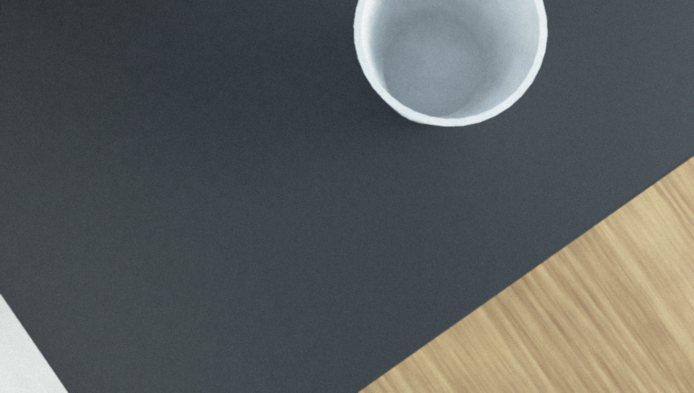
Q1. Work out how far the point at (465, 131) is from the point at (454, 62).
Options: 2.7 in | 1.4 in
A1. 1.4 in

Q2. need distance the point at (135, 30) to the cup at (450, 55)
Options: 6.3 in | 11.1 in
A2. 6.3 in

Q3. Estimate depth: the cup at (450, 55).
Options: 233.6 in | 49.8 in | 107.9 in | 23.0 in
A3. 23.0 in

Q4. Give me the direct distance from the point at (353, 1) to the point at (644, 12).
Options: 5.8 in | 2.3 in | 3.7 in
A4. 5.8 in

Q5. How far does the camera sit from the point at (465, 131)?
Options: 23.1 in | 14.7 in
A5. 23.1 in

